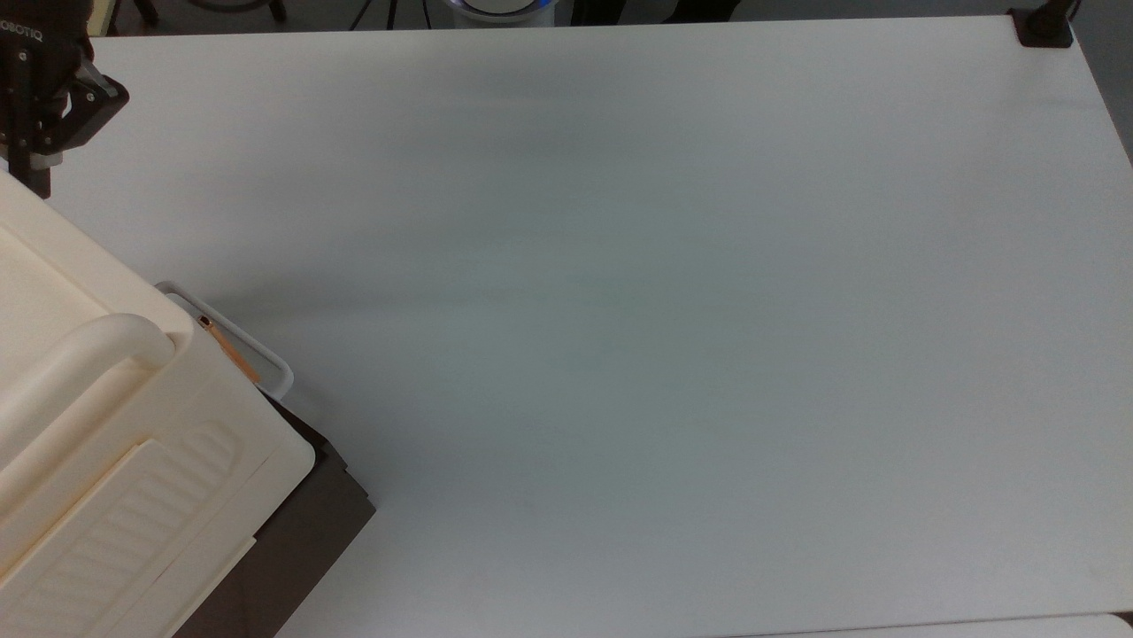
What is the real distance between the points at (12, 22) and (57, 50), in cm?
3.1
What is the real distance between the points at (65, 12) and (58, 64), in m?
0.032
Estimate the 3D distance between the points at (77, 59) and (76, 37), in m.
0.013
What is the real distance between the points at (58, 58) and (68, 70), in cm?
0.8
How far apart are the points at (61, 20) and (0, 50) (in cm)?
5.1
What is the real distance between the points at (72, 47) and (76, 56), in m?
0.005
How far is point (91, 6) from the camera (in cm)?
49.7
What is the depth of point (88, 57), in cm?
49.9
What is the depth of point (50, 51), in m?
0.484
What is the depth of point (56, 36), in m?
0.480
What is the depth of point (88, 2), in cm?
48.9
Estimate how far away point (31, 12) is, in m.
0.461
